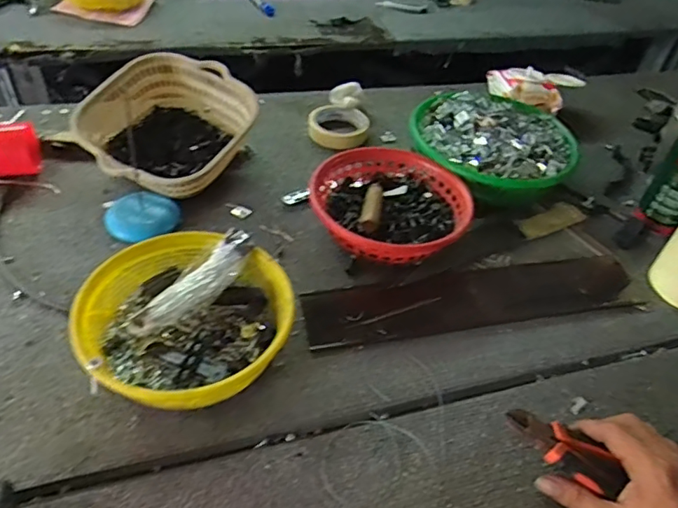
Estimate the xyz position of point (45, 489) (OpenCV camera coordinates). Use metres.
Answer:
(-0.237, 0.191, 0.441)

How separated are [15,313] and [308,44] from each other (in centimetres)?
111.3

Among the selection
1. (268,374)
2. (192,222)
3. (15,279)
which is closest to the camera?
(268,374)

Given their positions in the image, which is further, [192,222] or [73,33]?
[73,33]

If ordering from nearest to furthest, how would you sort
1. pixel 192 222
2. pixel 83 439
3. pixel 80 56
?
pixel 83 439
pixel 192 222
pixel 80 56

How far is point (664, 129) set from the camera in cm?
96.0

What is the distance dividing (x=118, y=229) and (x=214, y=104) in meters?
0.234

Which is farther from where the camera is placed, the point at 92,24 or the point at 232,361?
the point at 92,24

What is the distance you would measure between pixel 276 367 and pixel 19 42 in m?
1.165

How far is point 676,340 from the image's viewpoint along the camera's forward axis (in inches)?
24.71

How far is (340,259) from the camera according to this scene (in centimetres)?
66.0

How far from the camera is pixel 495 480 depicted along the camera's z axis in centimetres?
48.9

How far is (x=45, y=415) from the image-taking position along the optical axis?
1.602ft

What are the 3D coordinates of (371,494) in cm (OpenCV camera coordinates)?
(2.8, 20.5, 46.4)

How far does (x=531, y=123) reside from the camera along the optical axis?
30.91 inches

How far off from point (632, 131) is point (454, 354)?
0.653m

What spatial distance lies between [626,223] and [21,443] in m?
0.762

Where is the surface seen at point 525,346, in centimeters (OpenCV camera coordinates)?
(20.2, 9.9, 58.9)

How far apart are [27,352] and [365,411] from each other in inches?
13.12

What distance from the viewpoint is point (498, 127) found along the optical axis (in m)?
0.768

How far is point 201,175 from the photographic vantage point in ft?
2.210

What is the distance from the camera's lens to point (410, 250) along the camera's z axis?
23.58 inches

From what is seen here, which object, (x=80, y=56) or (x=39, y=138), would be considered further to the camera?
(x=80, y=56)
